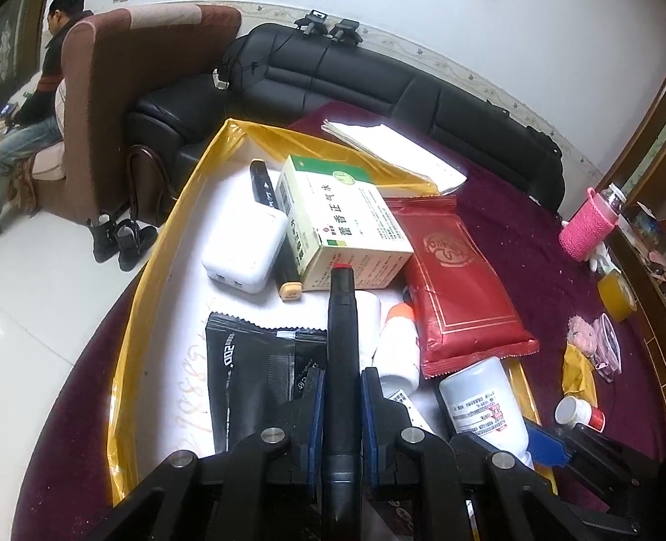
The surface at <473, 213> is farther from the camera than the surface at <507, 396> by 0.272 m.
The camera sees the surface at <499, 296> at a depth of 0.169 m.
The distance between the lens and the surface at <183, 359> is 0.129 m.
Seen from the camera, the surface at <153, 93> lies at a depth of 0.833 m.
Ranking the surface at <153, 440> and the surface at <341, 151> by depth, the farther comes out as the surface at <341, 151>.
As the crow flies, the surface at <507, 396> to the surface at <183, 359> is 0.154 m.
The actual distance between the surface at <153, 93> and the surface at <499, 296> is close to 1.238 m.
